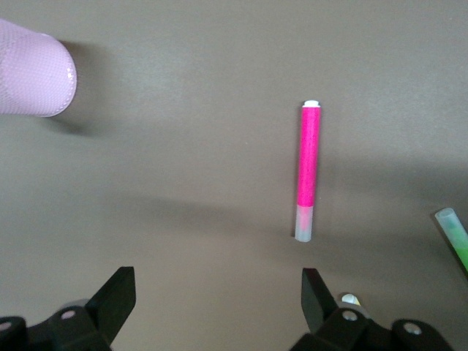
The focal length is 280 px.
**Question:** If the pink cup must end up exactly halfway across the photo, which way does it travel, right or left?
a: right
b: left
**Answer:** a

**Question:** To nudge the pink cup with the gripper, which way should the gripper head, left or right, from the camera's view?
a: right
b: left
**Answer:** b

